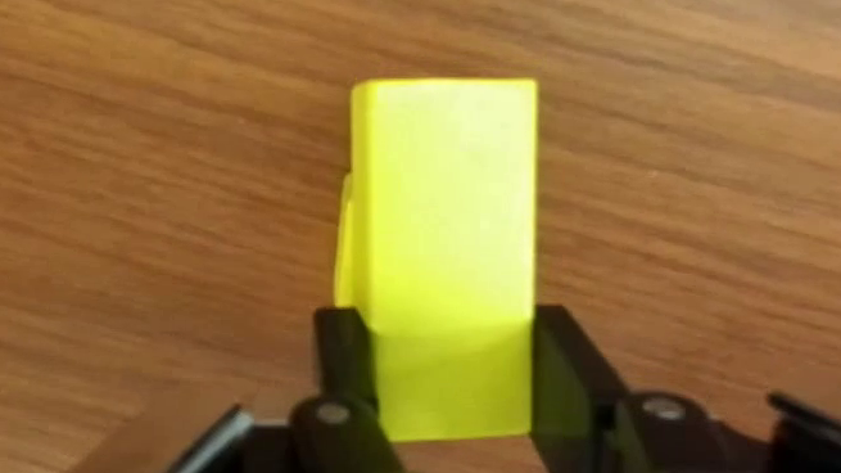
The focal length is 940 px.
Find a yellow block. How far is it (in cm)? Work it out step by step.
Pixel: (434, 249)
Edge pixels: (432, 439), (438, 80)
Apparent size = sqrt((438 - 432)^2 + (439 - 80)^2) = 359 px
True size ≈ 6.0 cm
Distance from the camera = focal length * true size / apparent size = 940 * 6.0 / 359 = 15.7 cm
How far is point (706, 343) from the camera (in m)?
0.20
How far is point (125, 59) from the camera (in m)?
0.20
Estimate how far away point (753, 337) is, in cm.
20.3
